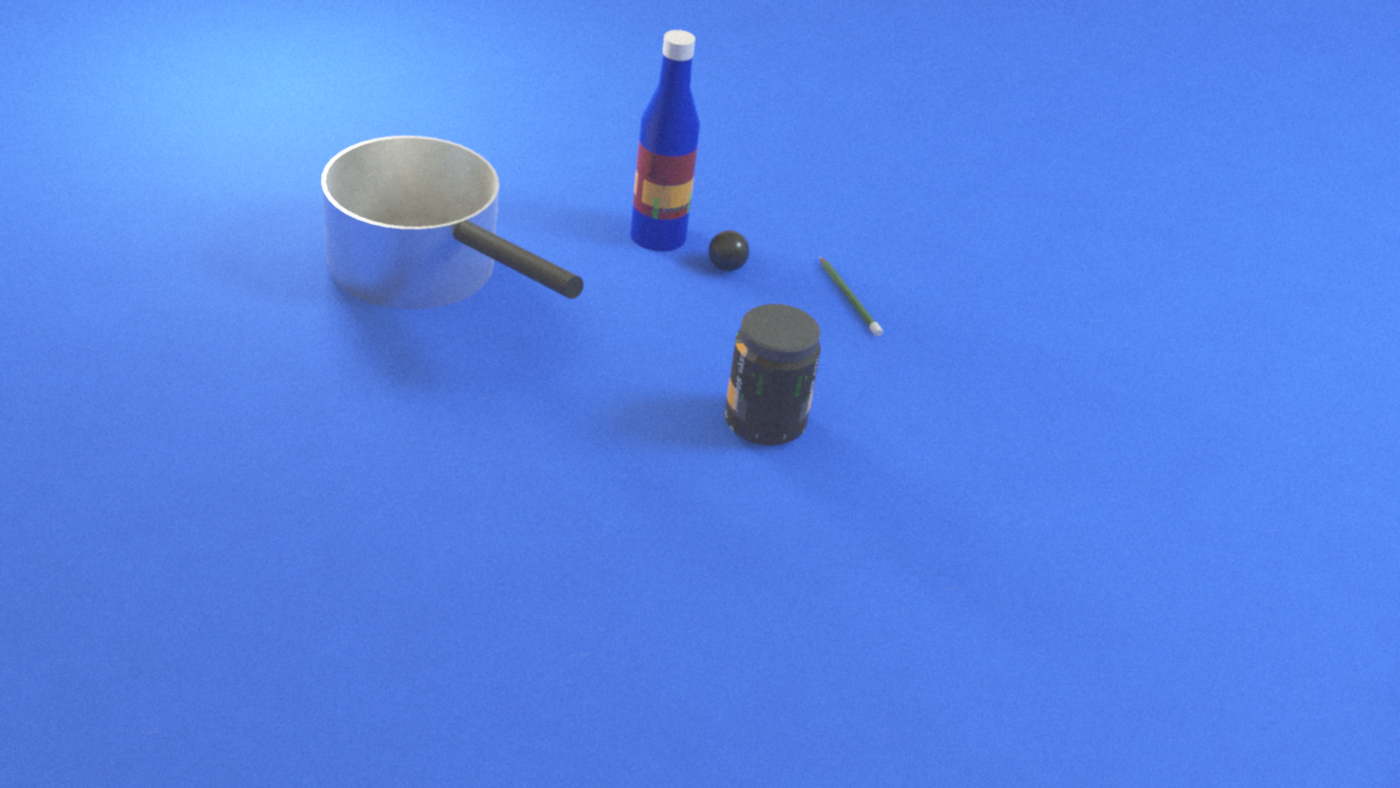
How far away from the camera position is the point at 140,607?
129.4 centimetres

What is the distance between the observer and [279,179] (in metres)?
1.784

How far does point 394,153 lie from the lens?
5.585ft

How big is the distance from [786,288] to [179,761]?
2.616 feet

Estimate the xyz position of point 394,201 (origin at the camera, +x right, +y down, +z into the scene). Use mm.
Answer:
(-316, -199, 1736)

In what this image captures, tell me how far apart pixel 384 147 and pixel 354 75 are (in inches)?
12.63

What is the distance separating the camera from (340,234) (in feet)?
5.254

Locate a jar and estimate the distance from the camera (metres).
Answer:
[773, 374], 1.467 metres

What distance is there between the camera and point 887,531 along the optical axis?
57.17 inches

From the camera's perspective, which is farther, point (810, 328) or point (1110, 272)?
point (1110, 272)

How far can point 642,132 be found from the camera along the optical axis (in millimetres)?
1685

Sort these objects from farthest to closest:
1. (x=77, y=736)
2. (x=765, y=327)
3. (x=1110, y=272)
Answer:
(x=1110, y=272) → (x=765, y=327) → (x=77, y=736)

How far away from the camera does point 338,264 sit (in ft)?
5.347

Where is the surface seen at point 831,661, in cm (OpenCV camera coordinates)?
(10.4, 21.1, 132.6)

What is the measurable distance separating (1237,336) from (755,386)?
57.6cm

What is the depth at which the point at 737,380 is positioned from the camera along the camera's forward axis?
1495 millimetres

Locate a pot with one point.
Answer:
(420, 198)

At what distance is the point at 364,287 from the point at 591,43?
61.6 cm

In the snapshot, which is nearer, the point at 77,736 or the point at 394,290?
the point at 77,736
